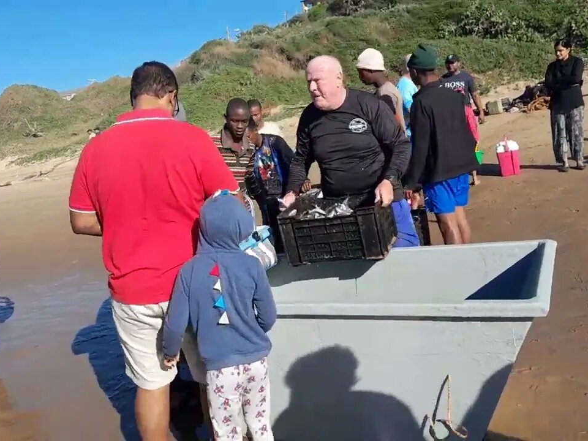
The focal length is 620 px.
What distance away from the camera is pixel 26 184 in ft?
62.9

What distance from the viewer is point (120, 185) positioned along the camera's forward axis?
2.69m

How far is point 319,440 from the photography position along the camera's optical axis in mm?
3354

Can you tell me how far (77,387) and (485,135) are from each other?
11274 millimetres

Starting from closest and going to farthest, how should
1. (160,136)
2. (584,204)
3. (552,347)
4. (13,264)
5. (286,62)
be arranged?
(160,136) → (552,347) → (584,204) → (13,264) → (286,62)

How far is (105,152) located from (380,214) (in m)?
1.61

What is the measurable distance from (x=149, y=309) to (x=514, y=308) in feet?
5.24

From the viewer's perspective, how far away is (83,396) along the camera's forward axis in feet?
15.0

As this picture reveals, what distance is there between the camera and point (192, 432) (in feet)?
12.9

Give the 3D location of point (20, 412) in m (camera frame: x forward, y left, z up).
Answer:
(4.48, 2.03, -1.42)

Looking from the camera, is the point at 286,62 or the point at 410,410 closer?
the point at 410,410

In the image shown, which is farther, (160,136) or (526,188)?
(526,188)

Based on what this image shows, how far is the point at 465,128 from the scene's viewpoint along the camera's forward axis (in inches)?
194

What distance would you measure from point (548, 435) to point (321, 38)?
1158 inches

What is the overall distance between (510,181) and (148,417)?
23.2ft

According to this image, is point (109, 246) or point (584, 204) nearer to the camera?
point (109, 246)

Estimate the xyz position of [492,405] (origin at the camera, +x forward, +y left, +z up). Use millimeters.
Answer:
(2899, -916, -855)

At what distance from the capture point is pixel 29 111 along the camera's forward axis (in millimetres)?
39772

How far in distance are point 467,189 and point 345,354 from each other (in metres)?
2.41

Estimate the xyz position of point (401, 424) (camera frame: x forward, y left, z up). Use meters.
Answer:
(3.10, -0.53, -1.02)

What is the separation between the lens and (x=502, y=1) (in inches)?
1166

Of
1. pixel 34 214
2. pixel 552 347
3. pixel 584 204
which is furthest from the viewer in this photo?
pixel 34 214

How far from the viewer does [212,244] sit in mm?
2709
